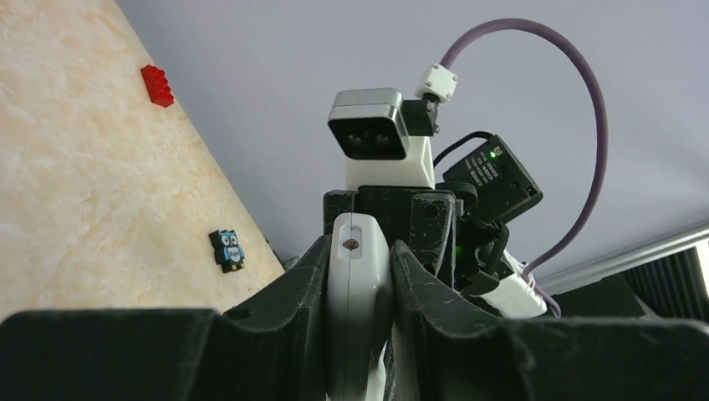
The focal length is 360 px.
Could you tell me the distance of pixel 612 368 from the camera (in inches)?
1.24

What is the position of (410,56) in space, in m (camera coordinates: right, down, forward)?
(0.093, -0.267, 0.666)

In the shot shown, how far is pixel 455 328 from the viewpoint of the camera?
0.221 ft

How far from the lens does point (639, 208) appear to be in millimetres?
736

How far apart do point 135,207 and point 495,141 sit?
1.470 feet

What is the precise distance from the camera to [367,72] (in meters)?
0.681

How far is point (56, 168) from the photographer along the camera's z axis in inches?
15.48

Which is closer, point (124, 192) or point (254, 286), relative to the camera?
point (124, 192)

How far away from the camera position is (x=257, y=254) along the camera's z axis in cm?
70.0

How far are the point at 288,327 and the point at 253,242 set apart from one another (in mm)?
669

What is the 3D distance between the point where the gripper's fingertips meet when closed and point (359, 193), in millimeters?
83

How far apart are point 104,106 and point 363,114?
18.43 inches

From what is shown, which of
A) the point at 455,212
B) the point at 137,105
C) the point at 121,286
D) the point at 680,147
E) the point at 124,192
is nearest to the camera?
the point at 455,212

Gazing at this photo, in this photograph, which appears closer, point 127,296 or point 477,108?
point 127,296

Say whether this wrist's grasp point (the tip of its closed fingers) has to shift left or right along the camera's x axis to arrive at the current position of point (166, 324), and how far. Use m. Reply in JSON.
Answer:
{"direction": "left", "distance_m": 0.018}

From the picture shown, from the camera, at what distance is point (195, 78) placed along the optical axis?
0.705 m

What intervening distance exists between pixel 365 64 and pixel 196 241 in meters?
0.431

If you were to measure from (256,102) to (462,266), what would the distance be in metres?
0.555

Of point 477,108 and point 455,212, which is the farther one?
point 477,108

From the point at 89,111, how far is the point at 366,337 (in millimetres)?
532

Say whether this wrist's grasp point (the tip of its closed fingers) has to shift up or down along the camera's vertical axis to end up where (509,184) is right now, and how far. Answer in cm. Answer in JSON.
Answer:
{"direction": "up", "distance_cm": 3.1}

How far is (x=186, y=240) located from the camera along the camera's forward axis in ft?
1.751

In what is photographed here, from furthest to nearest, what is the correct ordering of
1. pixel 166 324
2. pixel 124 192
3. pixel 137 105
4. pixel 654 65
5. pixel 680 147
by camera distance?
pixel 680 147, pixel 654 65, pixel 137 105, pixel 124 192, pixel 166 324

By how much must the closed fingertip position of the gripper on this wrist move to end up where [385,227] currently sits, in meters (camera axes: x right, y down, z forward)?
(0.015, -0.003, 0.072)

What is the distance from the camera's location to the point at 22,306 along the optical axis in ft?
1.027

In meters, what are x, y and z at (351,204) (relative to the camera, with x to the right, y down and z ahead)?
(-0.005, 0.002, 0.221)

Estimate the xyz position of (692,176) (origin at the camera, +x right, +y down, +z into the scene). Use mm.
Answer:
(657, -47, 706)
